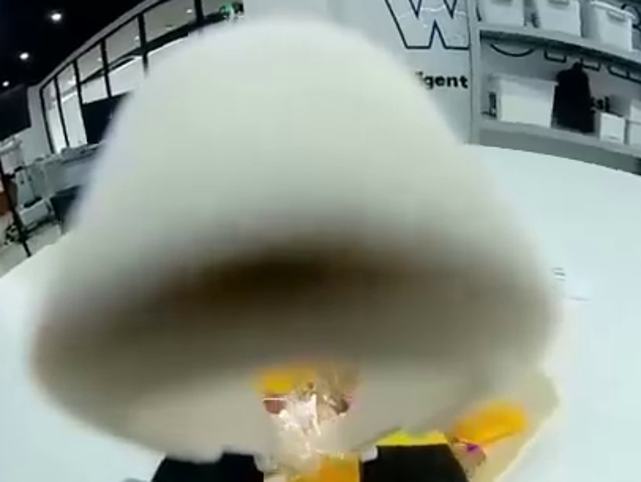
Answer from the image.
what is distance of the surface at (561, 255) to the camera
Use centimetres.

about 28.7cm

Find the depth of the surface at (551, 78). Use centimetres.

about 169.5cm

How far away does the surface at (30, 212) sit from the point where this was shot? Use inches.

about 112.6in

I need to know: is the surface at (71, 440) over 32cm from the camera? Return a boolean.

false

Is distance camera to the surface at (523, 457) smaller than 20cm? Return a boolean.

true

